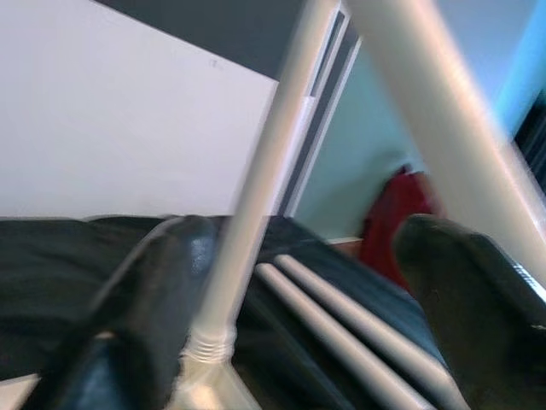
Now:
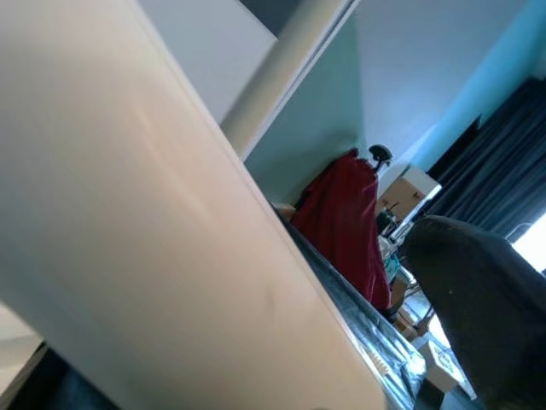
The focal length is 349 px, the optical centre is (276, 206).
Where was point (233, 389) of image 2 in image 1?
out of view
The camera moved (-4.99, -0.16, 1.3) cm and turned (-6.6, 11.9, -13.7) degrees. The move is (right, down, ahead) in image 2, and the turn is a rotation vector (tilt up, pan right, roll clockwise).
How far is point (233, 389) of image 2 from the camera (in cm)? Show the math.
Same point in image 1: out of view, so can't triangulate
Depth ≈ 6.5 cm
